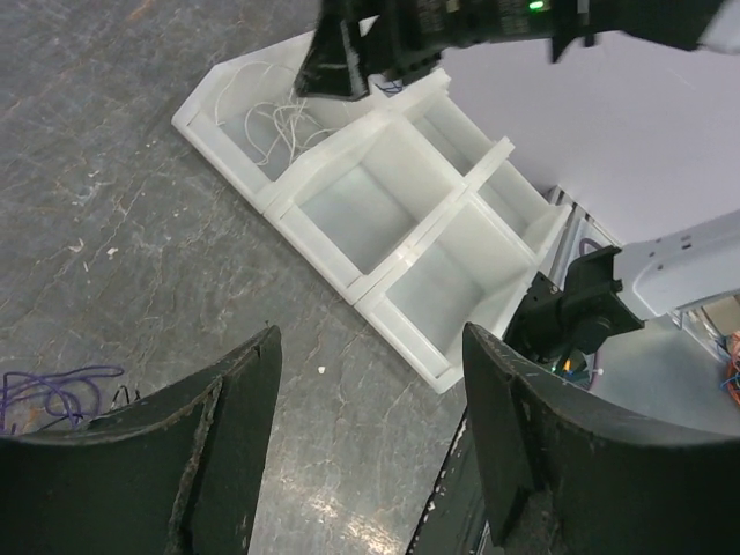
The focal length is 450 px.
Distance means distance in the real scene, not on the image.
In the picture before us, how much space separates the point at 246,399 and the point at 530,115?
703 millimetres

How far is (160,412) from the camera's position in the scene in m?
0.079

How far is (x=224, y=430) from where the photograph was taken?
0.093 meters

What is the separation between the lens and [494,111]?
2.348ft

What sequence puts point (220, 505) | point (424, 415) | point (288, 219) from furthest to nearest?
point (424, 415) → point (288, 219) → point (220, 505)

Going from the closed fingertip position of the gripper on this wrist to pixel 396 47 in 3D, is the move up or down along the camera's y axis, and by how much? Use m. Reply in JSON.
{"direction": "up", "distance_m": 0.180}

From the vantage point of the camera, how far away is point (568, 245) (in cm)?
69.3

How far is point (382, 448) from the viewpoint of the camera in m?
0.413

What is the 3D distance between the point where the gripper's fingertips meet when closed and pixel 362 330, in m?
0.308

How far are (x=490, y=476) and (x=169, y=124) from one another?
17.94 inches

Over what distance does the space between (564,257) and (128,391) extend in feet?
1.925

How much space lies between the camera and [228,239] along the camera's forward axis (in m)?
0.425

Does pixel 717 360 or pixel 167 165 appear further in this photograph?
pixel 717 360

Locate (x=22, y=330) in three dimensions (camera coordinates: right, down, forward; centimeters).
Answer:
(-25.2, 3.7, 31.9)

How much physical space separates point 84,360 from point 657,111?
720 millimetres

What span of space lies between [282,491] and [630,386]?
1.634ft

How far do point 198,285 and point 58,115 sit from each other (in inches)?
7.70

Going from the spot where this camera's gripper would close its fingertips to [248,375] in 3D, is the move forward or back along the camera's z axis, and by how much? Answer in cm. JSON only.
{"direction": "back", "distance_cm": 4.1}

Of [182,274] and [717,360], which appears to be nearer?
[182,274]

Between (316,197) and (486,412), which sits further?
(316,197)

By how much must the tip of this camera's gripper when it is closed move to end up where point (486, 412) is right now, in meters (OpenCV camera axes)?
(0.030, 0.015, -0.033)

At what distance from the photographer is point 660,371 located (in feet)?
2.188

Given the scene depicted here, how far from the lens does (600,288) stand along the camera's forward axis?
1.446 ft

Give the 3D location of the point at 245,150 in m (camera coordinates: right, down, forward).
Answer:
(-0.138, -0.134, 0.473)

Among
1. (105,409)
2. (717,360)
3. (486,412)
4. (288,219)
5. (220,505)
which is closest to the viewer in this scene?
(220,505)

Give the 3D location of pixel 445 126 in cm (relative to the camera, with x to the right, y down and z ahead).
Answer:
(9.7, -21.6, 64.3)

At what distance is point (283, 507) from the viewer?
35.2 centimetres
